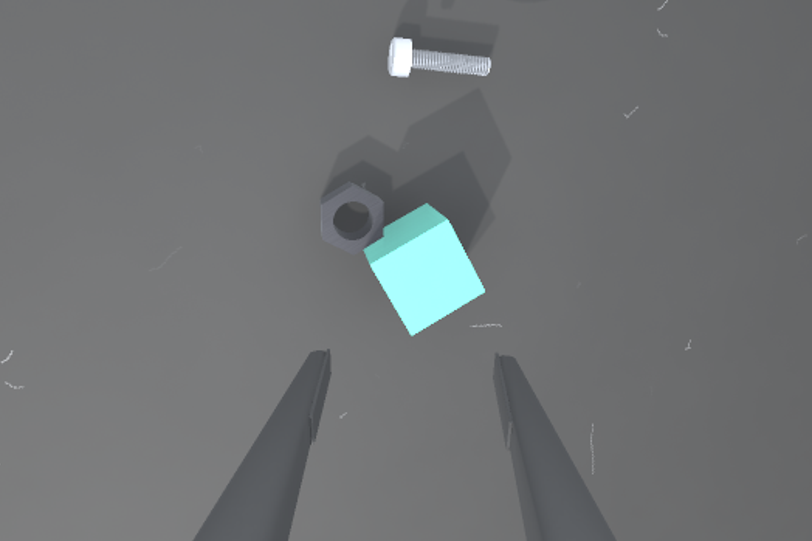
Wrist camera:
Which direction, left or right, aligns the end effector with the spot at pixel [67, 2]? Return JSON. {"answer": "left"}
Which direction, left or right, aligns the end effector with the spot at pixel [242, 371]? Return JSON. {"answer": "left"}
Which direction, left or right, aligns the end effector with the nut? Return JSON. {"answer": "left"}
